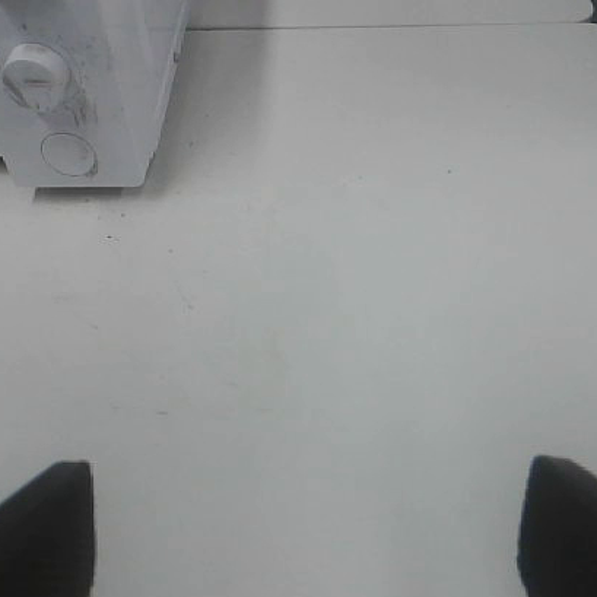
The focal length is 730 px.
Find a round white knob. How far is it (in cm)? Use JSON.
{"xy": [37, 73], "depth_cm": 43.5}
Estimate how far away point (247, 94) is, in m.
0.622
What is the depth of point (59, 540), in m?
0.102
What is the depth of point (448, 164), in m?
0.556
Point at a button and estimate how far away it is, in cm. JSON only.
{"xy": [69, 153], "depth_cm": 49.9}
